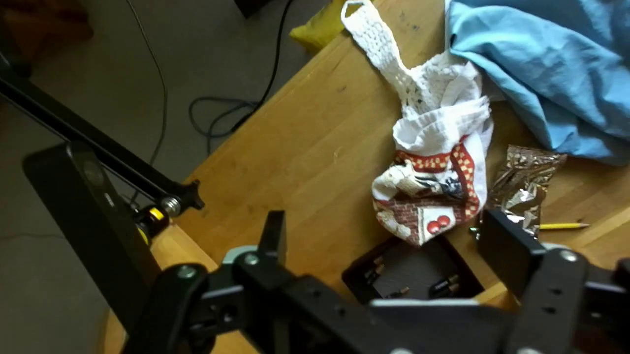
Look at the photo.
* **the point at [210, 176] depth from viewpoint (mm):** 616
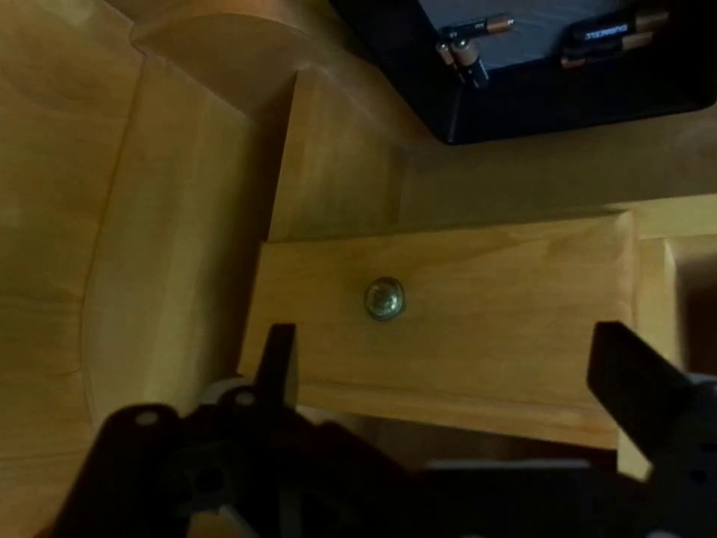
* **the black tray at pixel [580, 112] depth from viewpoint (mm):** 354
